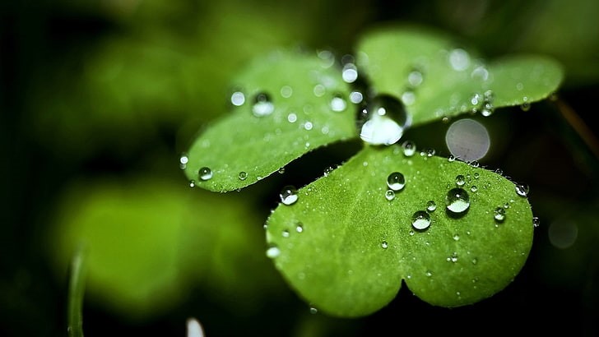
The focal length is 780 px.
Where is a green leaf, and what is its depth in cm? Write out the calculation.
Pixel: (385, 242)
Edges: (269, 242), (533, 227)
Span in the image = sqrt((533 - 269)**2 + (242 - 227)**2) = 264 px
True span ~ 1.3 cm
Distance = focal length * true span / span in the image = 780 * 1.3 / 264 = 3.8 cm
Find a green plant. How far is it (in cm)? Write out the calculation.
Pixel: (385, 175)
Edges: (211, 126), (530, 208)
Span in the image = sqrt((530 - 211)**2 + (208 - 126)**2) = 329 px
True span ~ 1.8 cm
Distance = focal length * true span / span in the image = 780 * 1.8 / 329 = 4.3 cm
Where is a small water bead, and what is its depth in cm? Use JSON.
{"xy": [383, 121], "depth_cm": 4.6}
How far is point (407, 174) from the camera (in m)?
0.042
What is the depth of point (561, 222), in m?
0.057
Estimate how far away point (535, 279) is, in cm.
5.5
